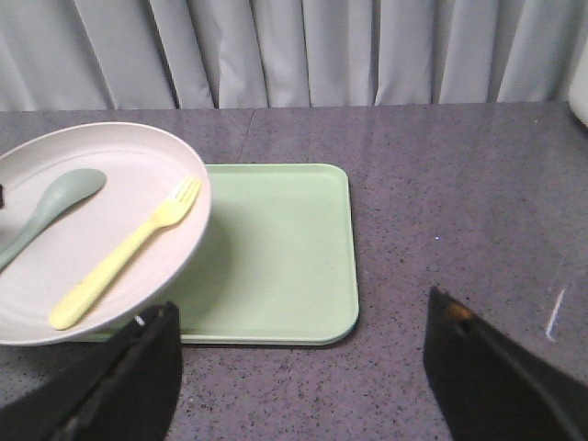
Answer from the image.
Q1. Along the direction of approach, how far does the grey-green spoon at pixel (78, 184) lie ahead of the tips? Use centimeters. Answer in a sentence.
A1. For the fingertips to be even with the grey-green spoon at pixel (78, 184), the arm must advance 31.3 centimeters.

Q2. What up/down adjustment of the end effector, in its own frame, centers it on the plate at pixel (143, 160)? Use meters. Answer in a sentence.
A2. The TCP, moving up or down in the gripper frame to center on the plate at pixel (143, 160), needs to go 0.039 meters down.

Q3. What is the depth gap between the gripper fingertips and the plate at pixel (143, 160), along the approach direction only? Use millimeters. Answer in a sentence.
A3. Along the tool axis, the plate at pixel (143, 160) sits beyond the tool tip by 333 millimeters.

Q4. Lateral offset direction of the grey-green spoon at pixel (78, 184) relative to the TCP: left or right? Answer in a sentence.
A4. Relative to my fingers, the grey-green spoon at pixel (78, 184) is on my left.

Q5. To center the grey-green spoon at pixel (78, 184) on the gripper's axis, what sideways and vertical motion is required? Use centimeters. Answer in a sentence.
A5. In the gripper's frame, pointing the fingers straight at the grey-green spoon at pixel (78, 184) calls for a shift of 20.7 centimeters left and 5.8 centimeters down.

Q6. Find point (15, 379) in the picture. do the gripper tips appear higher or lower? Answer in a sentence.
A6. The gripper tips are higher in the picture.

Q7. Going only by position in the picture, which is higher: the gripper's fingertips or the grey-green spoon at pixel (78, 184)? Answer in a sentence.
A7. In the picture, the grey-green spoon at pixel (78, 184) appears higher than the gripper's fingertips.

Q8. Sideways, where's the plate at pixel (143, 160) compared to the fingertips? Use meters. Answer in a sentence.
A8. The sideways correction needed to align the end effector with the plate at pixel (143, 160) is 0.149 meters left.

